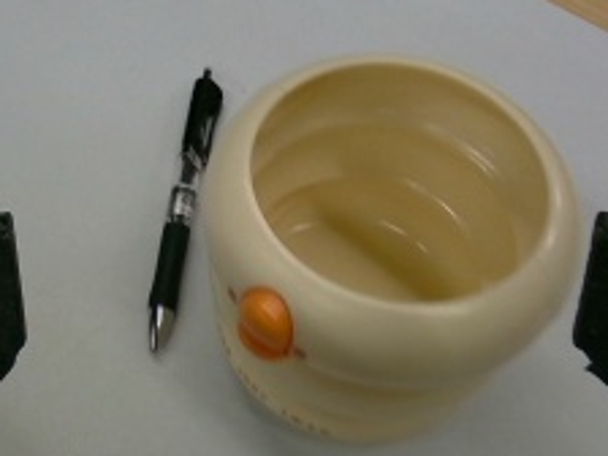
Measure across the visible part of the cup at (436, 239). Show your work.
Physical size ~ 9.3 cm
Endpoints: (212, 270), (575, 220)
Apparent size = sqrt((575 - 212)**2 + (270 - 220)**2) = 366 px
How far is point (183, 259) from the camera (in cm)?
24.6
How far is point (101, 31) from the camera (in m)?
0.333
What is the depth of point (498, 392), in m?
0.219
